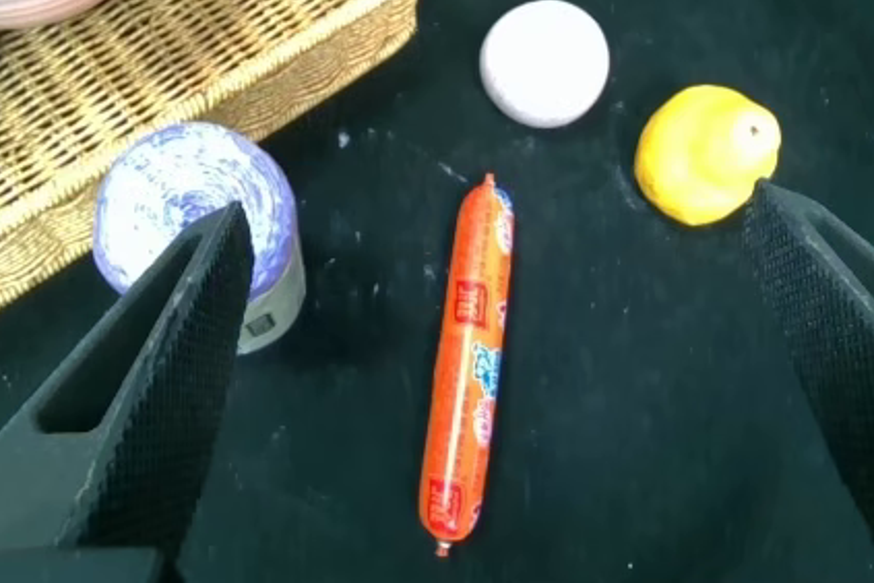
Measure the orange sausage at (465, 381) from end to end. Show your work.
Physical span ≈ 18.0 cm
Opposite edges: (444, 557), (492, 173)
Apparent span = sqrt((492 - 444)^2 + (557 - 173)^2) = 387 px
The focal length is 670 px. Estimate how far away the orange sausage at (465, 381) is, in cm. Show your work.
Distance from the camera = focal length * physical span / apparent span = 670 * 18.0 / 387 = 31.2 cm
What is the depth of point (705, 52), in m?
0.412
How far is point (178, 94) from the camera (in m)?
0.329
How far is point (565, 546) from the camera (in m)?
0.314
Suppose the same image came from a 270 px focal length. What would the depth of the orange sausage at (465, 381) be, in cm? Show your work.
Distance from the camera = focal length * physical span / apparent span = 270 * 18.0 / 387 = 12.6 cm
